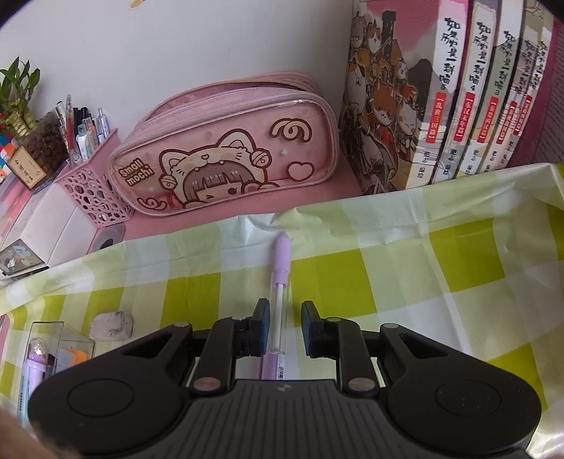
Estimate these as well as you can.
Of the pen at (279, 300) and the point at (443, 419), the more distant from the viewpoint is the pen at (279, 300).
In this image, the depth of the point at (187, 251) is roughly 22.3 cm.
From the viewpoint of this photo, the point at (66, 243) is 23.6 cm away.
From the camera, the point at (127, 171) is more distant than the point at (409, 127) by 8.0 cm.
